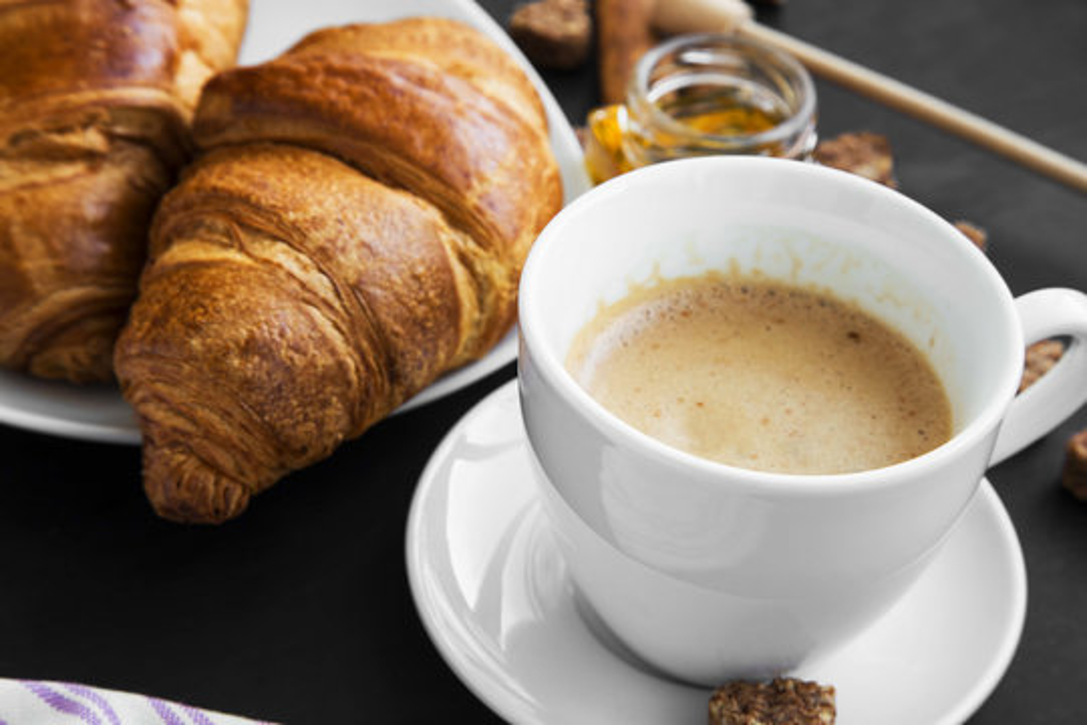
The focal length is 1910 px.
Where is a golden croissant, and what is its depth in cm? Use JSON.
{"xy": [329, 252], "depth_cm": 37.9}
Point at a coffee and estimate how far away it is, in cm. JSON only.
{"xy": [763, 375], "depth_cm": 35.2}
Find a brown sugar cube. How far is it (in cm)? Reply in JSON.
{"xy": [860, 156], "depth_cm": 47.4}
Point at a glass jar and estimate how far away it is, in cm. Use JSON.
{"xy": [705, 105], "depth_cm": 47.4}
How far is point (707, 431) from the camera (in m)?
0.338
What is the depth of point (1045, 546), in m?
0.392
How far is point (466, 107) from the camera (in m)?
0.402
